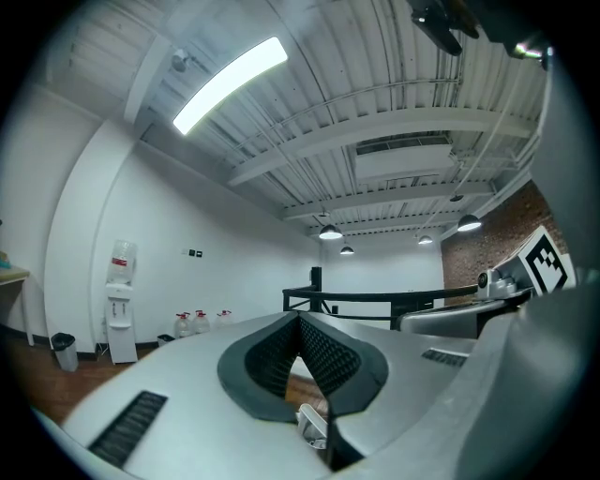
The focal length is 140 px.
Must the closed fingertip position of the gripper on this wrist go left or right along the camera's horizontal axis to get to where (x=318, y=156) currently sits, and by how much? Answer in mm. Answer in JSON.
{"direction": "right", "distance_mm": 303}

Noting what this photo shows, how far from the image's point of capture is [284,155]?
5.342ft

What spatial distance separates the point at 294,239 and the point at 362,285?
10.318ft

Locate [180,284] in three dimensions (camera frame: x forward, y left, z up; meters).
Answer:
(1.571, 1.658, -0.663)

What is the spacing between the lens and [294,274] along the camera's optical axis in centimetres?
431.9

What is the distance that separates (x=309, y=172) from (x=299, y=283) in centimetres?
344.0

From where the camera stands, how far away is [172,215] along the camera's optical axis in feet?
5.09

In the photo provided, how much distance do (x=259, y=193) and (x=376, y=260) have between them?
4.65m

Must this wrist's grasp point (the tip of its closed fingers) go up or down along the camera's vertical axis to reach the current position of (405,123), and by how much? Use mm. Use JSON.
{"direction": "up", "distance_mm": 1320}

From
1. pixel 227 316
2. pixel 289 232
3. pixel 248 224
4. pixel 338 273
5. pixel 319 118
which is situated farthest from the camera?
pixel 338 273

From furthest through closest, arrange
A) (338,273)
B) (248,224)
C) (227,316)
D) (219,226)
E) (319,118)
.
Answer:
(338,273) > (248,224) > (219,226) > (227,316) > (319,118)

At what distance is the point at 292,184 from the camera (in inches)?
114.03

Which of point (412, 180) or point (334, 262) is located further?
point (334, 262)

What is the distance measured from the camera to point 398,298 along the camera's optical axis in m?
1.08

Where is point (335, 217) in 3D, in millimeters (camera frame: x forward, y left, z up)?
(4484, -1163, 626)

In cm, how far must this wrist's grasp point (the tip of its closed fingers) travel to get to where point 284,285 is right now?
391.6

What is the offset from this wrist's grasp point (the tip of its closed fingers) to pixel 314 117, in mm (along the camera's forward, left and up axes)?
(1351, -183, 1563)

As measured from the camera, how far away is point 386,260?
4.76 meters

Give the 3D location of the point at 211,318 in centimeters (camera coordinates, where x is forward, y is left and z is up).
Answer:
(189.5, 143.2, -132.6)

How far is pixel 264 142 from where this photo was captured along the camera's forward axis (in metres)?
1.85

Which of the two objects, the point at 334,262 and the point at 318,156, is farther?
the point at 334,262

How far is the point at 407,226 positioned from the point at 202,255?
5619 mm

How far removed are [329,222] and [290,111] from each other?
12.595ft

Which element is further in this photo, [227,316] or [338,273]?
[338,273]

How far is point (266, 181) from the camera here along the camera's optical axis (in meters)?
2.77

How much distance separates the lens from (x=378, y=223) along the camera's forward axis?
430.4cm

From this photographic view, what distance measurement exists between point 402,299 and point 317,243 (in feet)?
16.63
